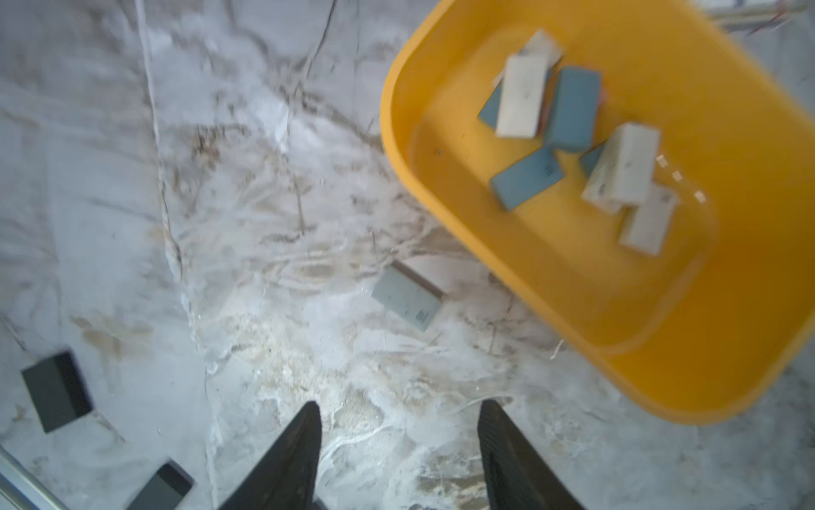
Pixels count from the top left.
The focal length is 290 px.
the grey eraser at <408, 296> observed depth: 196 millimeters
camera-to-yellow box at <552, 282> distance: 204 millimeters
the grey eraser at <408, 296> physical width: 44 millimeters
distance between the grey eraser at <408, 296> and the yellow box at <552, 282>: 103 millimeters
